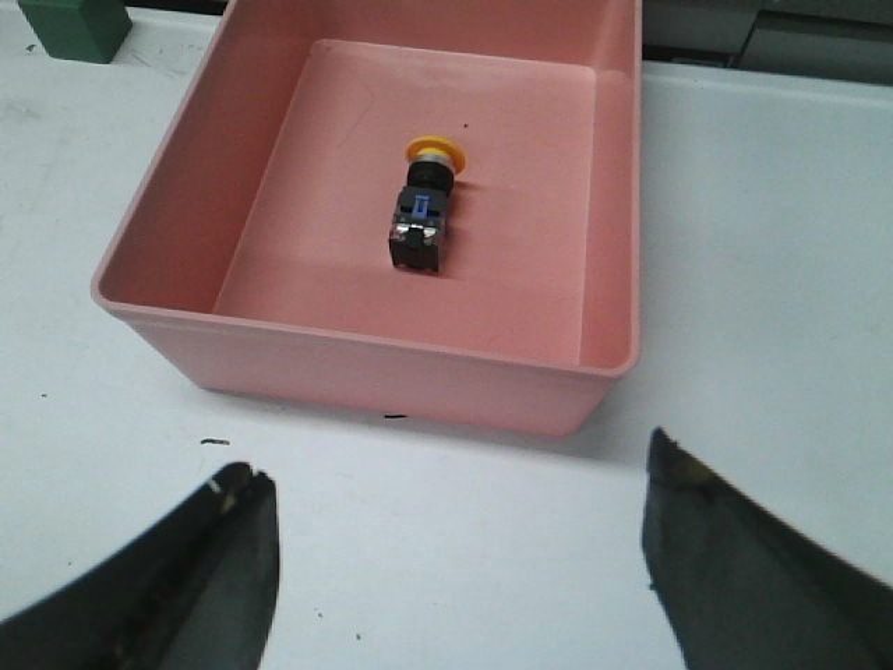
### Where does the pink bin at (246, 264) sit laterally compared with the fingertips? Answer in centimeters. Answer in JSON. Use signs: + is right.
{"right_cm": -12.7}

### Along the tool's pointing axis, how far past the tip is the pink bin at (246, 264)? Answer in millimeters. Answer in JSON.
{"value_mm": 312}

